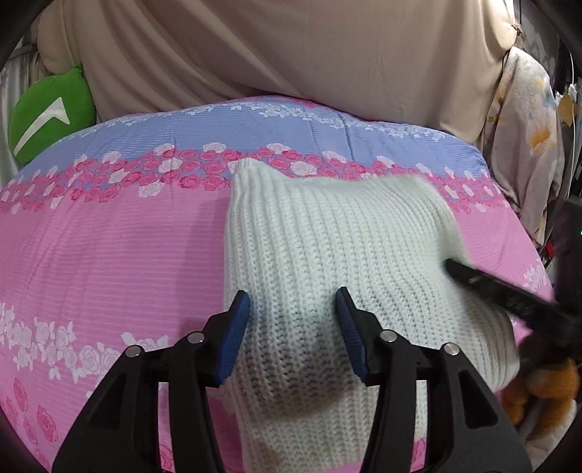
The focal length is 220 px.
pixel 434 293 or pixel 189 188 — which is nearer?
pixel 434 293

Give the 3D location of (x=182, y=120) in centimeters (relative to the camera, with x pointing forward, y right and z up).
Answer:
(34.4, -20.5, 21.6)

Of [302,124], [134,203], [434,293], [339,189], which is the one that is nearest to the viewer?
[434,293]

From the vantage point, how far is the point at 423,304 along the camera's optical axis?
0.126 metres

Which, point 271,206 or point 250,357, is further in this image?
point 271,206

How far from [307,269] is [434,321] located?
0.317 feet

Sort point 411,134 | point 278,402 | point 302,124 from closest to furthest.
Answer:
point 278,402 → point 302,124 → point 411,134

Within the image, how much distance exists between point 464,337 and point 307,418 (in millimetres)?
124

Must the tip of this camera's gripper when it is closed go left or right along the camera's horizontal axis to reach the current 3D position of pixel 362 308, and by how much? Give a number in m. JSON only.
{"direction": "right", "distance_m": 0.043}

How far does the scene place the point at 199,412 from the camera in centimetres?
4.1

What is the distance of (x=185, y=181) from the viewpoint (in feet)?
0.843

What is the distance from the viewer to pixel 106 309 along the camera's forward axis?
13.7cm

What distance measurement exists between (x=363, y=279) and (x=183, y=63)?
59.0 centimetres

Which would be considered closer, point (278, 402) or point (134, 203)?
point (278, 402)

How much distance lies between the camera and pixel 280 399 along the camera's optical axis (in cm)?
9.1

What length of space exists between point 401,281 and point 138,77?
0.693 meters

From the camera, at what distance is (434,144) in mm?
438

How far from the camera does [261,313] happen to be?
11.4 centimetres

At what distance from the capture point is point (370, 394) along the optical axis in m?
0.089

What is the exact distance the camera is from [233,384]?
0.318 ft

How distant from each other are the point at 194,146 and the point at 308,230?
276mm

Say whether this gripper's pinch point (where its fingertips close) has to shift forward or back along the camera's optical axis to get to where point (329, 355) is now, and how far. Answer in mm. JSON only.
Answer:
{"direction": "back", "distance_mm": 29}

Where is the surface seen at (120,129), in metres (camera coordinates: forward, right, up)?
(0.314, -0.348, 0.217)

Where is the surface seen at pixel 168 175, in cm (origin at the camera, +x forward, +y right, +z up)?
(26.2, -16.7, 8.1)

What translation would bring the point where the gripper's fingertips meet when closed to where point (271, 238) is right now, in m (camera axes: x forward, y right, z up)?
(0.006, -0.012, 0.033)

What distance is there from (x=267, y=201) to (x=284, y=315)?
79 mm

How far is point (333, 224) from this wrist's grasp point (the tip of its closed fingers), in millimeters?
54
